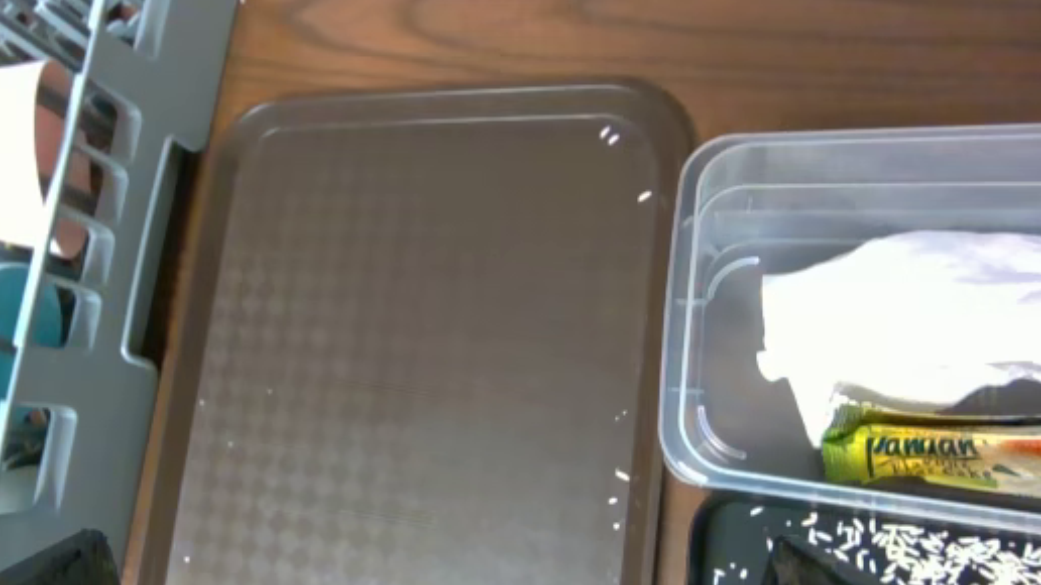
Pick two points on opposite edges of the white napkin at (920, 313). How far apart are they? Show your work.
Real size ≈ 7.5 cm
Edge pixels: (900, 235), (945, 407)
Size in the image = √((945 - 900)² + (407 - 235)²) = 178 px
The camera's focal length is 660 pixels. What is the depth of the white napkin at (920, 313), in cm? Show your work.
Depth = focal length · real size / size in the image = 660 · 7.5 / 178 = 27.8 cm
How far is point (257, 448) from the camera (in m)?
0.40
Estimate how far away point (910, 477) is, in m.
0.28
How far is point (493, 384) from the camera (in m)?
0.36
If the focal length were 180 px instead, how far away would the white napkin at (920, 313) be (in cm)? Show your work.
Depth = focal length · real size / size in the image = 180 · 7.5 / 178 = 7.6 cm
